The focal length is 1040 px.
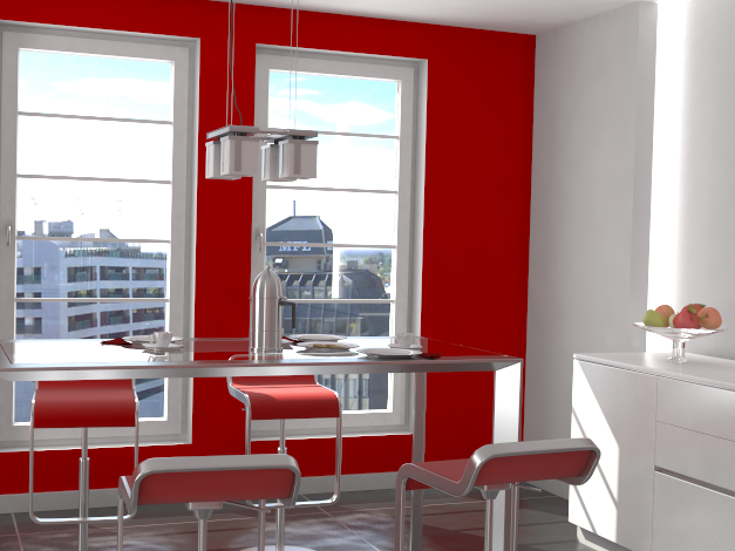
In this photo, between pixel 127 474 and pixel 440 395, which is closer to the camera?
pixel 127 474

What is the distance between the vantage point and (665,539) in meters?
4.26

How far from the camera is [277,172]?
11.7 ft

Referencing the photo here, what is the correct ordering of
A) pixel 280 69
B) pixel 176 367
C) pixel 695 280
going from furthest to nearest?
1. pixel 280 69
2. pixel 695 280
3. pixel 176 367

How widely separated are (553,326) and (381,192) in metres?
1.22

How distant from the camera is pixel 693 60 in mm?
5159

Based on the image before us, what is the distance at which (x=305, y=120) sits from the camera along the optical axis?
5692 millimetres

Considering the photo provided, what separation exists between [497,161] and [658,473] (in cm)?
230

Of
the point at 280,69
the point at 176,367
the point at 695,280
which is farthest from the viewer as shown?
the point at 280,69

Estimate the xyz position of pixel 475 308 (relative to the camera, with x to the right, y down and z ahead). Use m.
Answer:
(0.62, 0.19, 6.00)

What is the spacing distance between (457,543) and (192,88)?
2666mm

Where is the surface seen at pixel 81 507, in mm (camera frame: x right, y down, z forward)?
(-1127, 912, 4049)

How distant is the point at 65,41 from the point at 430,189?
212 cm

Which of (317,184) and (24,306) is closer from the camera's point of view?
(24,306)

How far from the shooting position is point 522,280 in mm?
6114

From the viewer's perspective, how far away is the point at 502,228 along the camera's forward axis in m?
6.05

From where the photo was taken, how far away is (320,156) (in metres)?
5.73

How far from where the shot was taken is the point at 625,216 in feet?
17.4

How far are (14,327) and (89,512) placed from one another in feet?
3.26

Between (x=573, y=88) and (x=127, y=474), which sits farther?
(x=573, y=88)

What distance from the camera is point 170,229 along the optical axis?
541 cm

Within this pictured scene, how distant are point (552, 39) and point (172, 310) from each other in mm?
2612

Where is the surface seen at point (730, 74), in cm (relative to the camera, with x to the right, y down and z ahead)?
(169, -94, 492)
